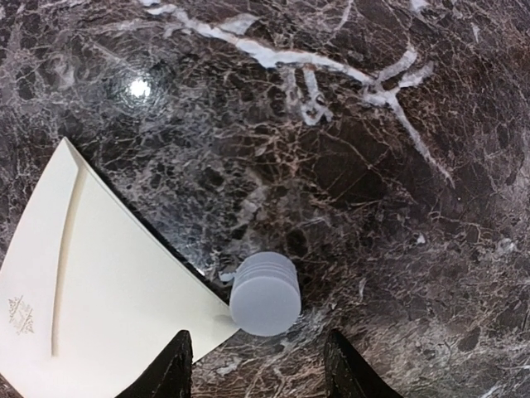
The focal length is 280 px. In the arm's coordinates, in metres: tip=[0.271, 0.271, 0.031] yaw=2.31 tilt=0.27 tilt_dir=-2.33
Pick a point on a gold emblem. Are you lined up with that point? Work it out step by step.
Gold emblem: at (21, 311)
Going straight down, the gripper lands at: (259, 318)
Offset right in the image ≈ -0.141 m
Offset up in the image ≈ -0.017 m (measured in the arm's xy plane; from this camera angle, the point appears above the landing spot)
Image right, in the arm's axes = (cos(yaw), sin(yaw)) = (cos(2.31), sin(2.31)) = (-0.674, 0.739)
Image up, in the arm's axes = (-sin(yaw), cos(yaw)) = (-0.739, -0.674)
Move = offset right * image right + offset up * image up = -0.141 * (-0.674, 0.739) + (-0.017) * (-0.739, -0.674) = (0.108, -0.093) m
New position = tip + move = (0.271, 0.271) + (0.108, -0.093) = (0.379, 0.178) m
Distance to move = sqrt(0.108^2 + (-0.093)^2) = 0.143 m
Lined up (within 0.02 m)? 0.143 >= 0.02, so no
